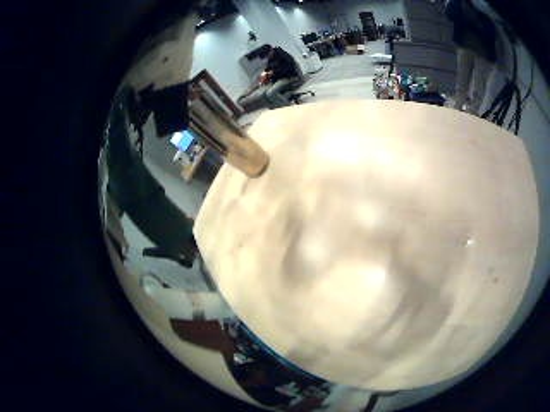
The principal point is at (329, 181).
> Which of the surface at (330, 213) and the surface at (294, 102) is at the front, depth-wise?
the surface at (330, 213)
> Please report the distance between the lens and the surface at (212, 191). [cm] A rough figure will do.
44 centimeters
> Would you say the surface at (351, 193) or the surface at (262, 172) is farther from the camera?
the surface at (262, 172)
> In this picture, how far from the camera is the surface at (353, 79) in cm? A rough figure will do.
206 centimeters
> What is the depth value of the surface at (435, 203) in cm? A rough figure will do.
18 centimeters
> What is the true 3D distance from the surface at (353, 79) to the surface at (212, 191) in cm? A rough figure will do.
275 centimeters
